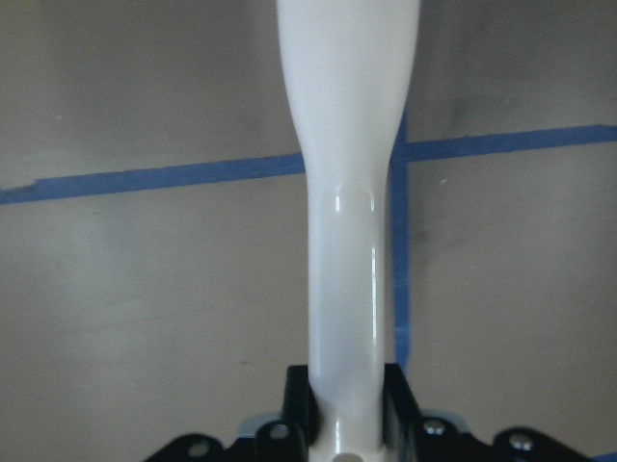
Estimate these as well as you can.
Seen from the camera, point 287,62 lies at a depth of 13 cm.
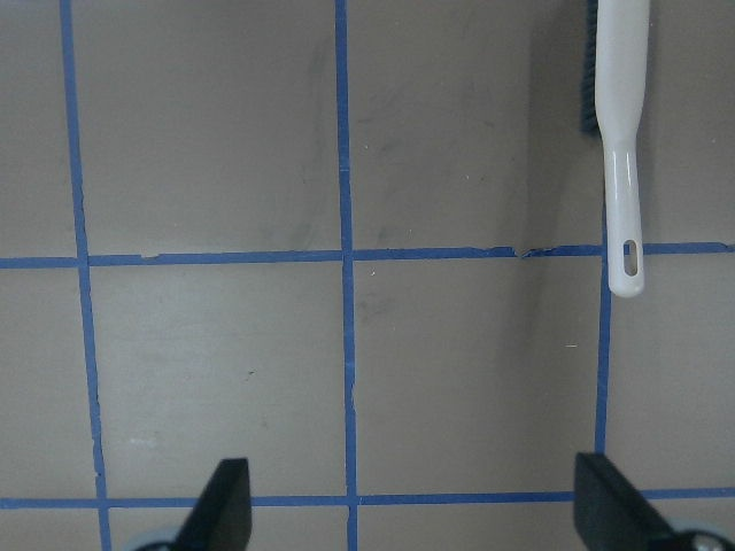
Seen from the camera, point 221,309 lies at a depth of 50 cm.
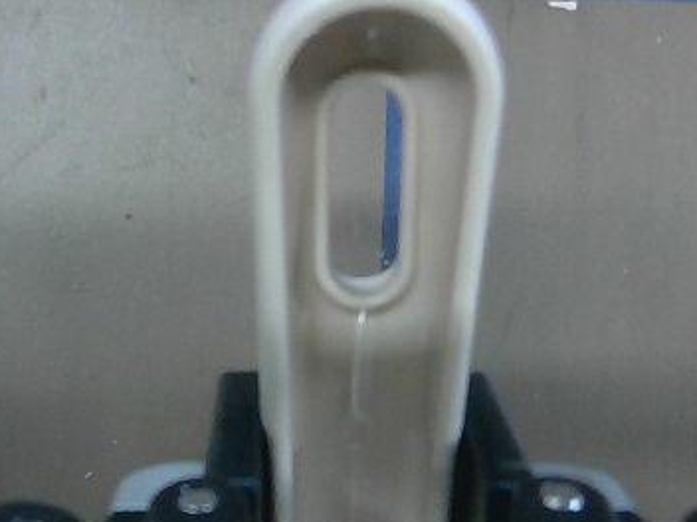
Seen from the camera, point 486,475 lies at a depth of 13 cm.
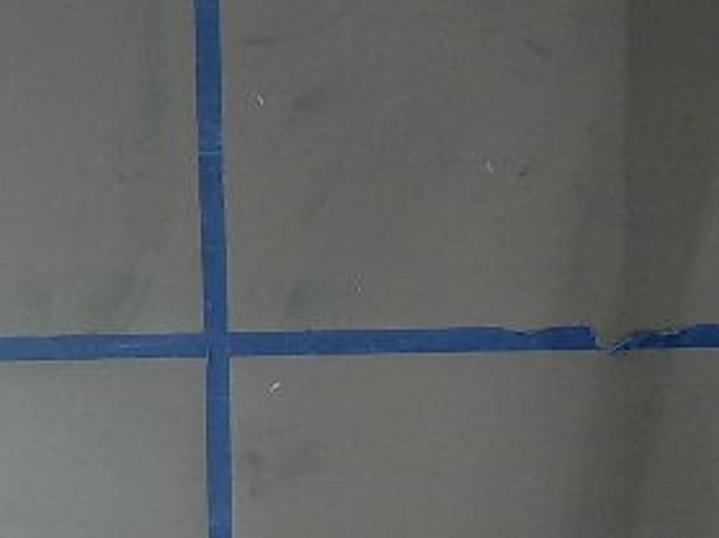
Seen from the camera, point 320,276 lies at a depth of 49 cm.
